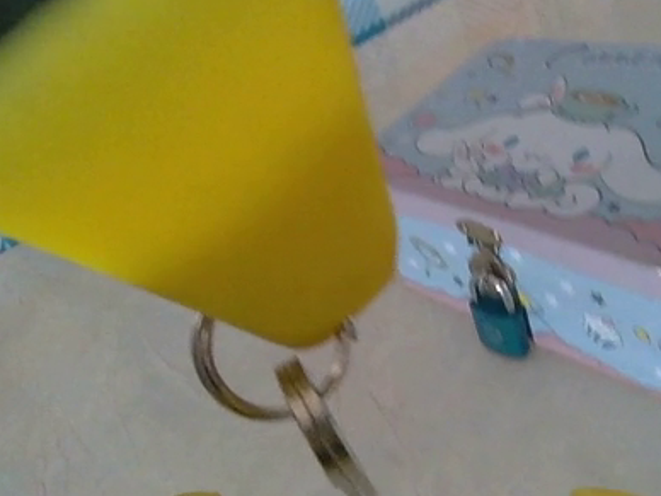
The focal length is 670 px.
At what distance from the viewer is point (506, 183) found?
0.26 m

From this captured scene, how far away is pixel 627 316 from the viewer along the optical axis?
0.23 metres

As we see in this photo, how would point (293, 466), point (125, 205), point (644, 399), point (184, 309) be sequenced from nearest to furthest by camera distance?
point (125, 205)
point (644, 399)
point (293, 466)
point (184, 309)

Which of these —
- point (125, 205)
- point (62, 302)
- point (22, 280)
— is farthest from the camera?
point (22, 280)

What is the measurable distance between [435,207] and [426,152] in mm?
39

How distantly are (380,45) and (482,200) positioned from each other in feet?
1.31

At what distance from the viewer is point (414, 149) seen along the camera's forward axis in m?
0.31

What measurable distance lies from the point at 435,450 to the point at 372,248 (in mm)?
227

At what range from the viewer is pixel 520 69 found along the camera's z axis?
327mm

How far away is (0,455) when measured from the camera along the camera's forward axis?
1.254 ft

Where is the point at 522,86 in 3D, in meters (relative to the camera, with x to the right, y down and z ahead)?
(0.091, -0.077, 0.315)

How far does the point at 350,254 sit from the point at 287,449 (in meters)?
0.26

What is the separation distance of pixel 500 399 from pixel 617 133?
11.9 centimetres

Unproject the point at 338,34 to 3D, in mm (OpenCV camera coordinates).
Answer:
(1, -16, 51)

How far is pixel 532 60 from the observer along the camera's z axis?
1.081ft

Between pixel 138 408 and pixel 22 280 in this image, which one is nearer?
pixel 138 408

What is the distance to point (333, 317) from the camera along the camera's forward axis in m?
0.07

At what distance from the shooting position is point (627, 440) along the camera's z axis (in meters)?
0.24

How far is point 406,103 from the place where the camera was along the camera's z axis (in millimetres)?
517

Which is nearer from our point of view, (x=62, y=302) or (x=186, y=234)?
(x=186, y=234)

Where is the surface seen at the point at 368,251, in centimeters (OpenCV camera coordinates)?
(0.4, 0.0, 6.3)

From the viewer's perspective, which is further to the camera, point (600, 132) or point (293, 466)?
point (293, 466)

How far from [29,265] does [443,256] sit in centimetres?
39.0
